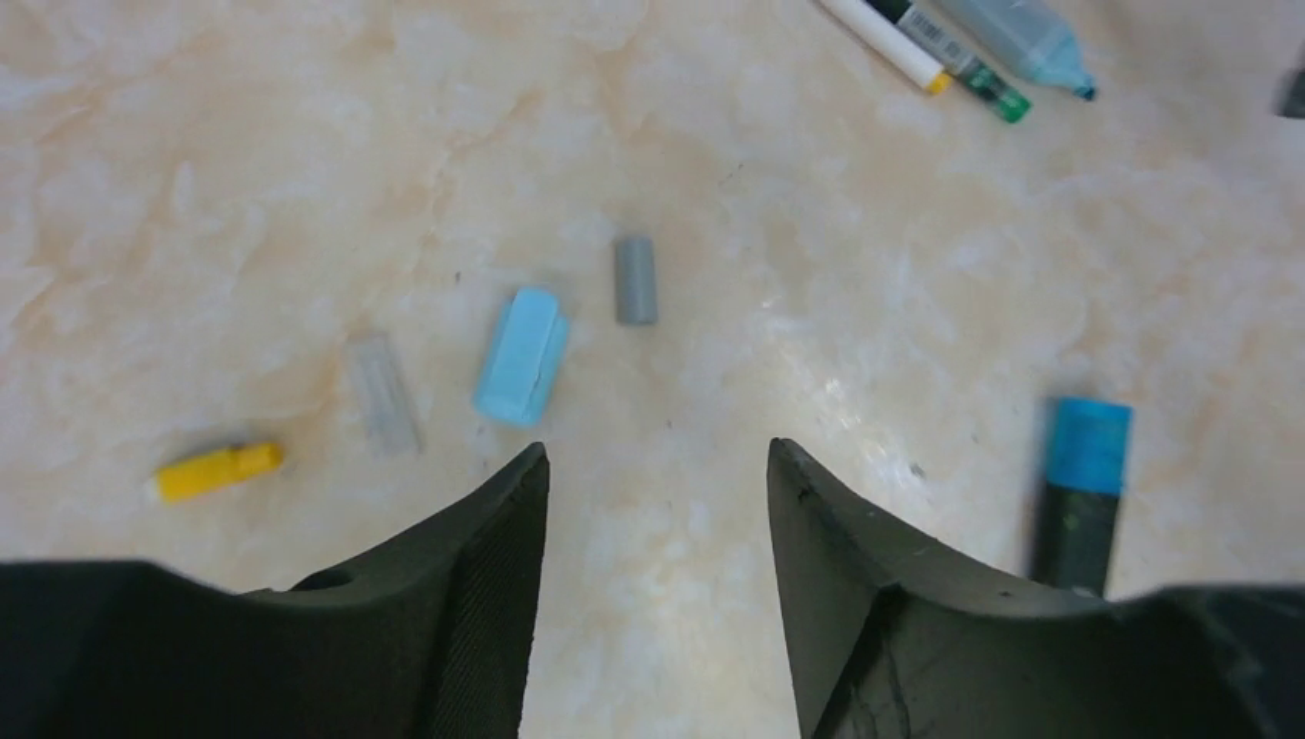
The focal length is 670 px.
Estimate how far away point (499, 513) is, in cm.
10.0
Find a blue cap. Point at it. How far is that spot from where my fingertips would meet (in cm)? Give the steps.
Where the fingertips would meet: pixel (663, 456), depth: about 14.9 cm
Blue cap: pixel (1090, 444), depth: about 23.4 cm
Forward = object depth - fingertip depth = 23.4 - 14.9 = 8.5 cm
Right of the fingertips: about 15.2 cm
Down from the fingertips: about 0.7 cm
Straight-line distance = sqrt(forward^2 + right^2 + down^2) = sqrt(8.5^2 + 15.2^2 + 0.7^2) = 17.4 cm
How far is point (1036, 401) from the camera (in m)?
0.250
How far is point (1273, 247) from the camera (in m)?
0.260
